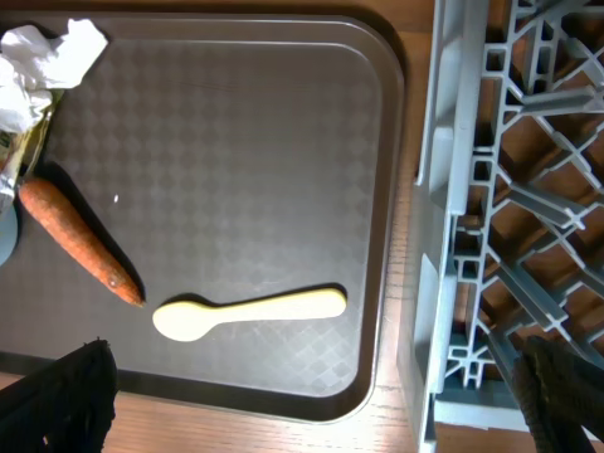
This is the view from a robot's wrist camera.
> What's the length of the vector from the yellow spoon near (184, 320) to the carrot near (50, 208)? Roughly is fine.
13 centimeters
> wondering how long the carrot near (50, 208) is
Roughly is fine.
13 centimeters
